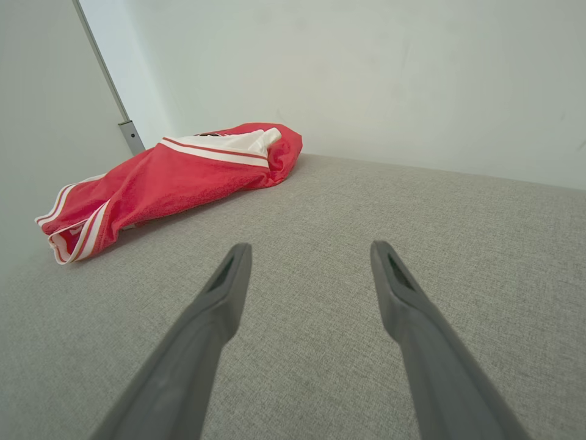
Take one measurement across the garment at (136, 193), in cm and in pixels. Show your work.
True size: about 34.9 cm
Endpoints: (42, 230), (295, 132)
Size in the image = sqrt((295 - 42)^2 + (230 - 132)^2) = 271 px
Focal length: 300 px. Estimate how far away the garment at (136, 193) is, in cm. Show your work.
Distance from the camera = focal length * true size / size in the image = 300 * 34.9 / 271 = 38.6 cm
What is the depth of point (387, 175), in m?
0.369
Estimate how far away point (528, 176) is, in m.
0.468
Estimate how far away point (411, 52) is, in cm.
48.2
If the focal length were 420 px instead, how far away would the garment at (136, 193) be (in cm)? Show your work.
Distance from the camera = focal length * true size / size in the image = 420 * 34.9 / 271 = 54.1 cm
